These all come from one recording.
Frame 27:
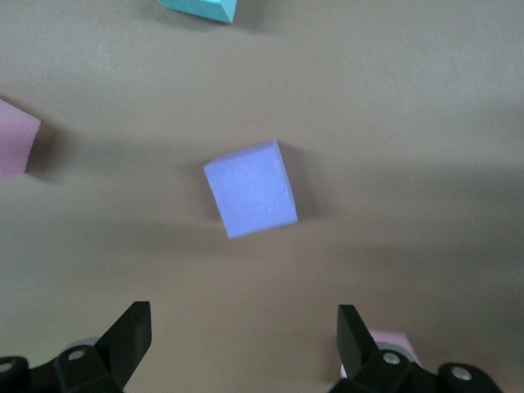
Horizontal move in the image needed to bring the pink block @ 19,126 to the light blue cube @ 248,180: right.
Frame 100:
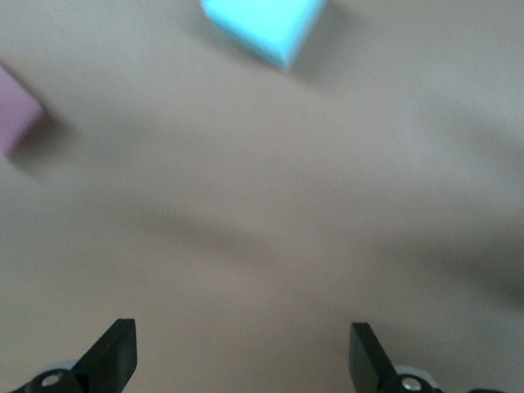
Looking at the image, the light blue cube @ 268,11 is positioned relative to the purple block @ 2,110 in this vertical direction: up.
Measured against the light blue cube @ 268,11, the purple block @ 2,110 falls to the left in the image.
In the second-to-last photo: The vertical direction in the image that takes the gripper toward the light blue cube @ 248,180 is up.
